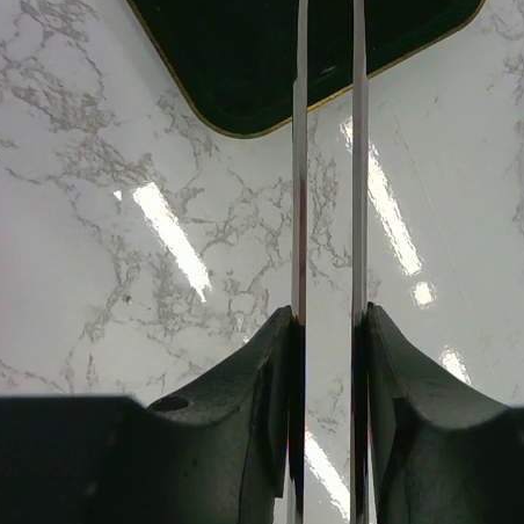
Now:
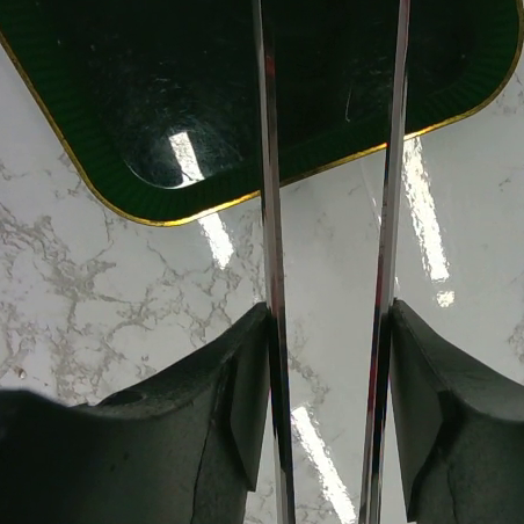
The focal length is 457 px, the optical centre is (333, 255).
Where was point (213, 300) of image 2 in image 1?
[282, 212]
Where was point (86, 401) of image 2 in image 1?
[182, 320]
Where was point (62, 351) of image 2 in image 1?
[161, 275]
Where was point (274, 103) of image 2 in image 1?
[318, 41]
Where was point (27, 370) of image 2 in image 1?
[133, 296]
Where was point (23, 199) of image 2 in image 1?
[129, 141]
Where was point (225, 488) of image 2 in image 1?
on the gripper
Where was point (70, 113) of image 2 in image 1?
[174, 57]
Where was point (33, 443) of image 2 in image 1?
on the gripper
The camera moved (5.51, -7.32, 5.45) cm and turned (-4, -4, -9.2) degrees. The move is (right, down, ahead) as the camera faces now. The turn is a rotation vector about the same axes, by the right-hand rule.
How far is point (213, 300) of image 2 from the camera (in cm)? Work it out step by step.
Same point in image 1: (282, 212)
Lens distortion: small
With the camera's turn undone = (282, 212) rotated by (4, 4, 9.2) degrees = (324, 175)
Parallax in y = 175 - 300 = -125 px
Pixels from centre = 175 - 255 = -80 px
Depth = (focal length * move down - pixels from centre * move ahead) / parallax = (457 * (-7.32) - (-80) * 5.45) / (-125) = (-3345.24 - (-436)) / (-125) = -2909.24 / (-125) = 23.3 cm
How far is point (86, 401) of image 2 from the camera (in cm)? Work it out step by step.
Same point in image 1: (182, 320)
Lens distortion: small
With the camera's turn undone = (182, 320) rotated by (4, 4, 9.2) degrees = (212, 265)
Parallax in y = 265 - 401 = -136 px
Pixels from centre = 265 - 255 = 10 px
Depth = (focal length * move down - pixels from centre * move ahead) / parallax = (457 * (-7.32) - 10 * 5.45) / (-136) = (-3345.24 - 54.5) / (-136) = -3399.74 / (-136) = 25.0 cm
